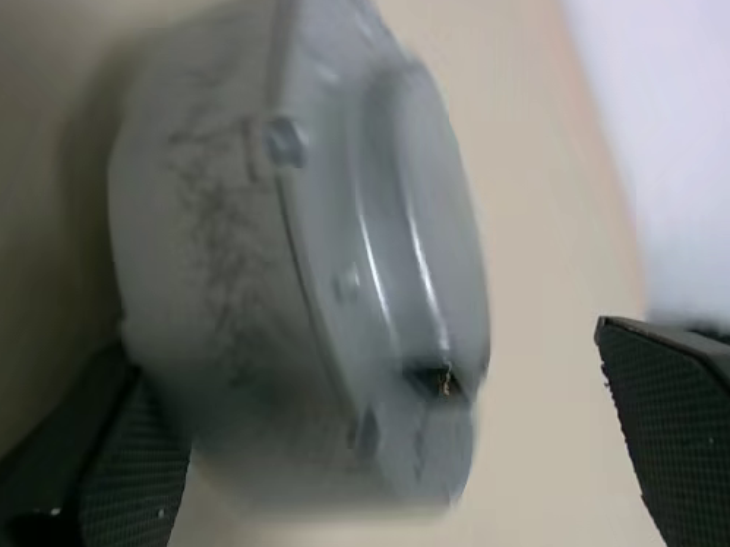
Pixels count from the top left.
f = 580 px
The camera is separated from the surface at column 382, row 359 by seven centimetres.
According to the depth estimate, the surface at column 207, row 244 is six centimetres from the camera.
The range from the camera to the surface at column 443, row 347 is eight centimetres.
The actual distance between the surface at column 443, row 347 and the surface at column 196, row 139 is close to four centimetres.
